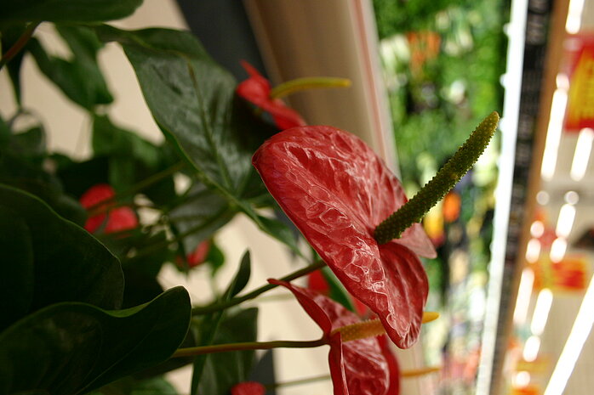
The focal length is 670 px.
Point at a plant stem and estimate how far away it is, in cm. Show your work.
Pixel: (247, 347)
Edges: (174, 353), (325, 341)
Size in pixels = √((325 − 174)² + (353 − 341)²) = 151 px
Real size ≈ 7.1 cm
Distance from the camera = focal length × real size / size in pixels = 670 × 7.1 / 151 = 31.5 cm
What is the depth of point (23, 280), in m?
0.25
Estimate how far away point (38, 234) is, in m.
0.25
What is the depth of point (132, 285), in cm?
34.9
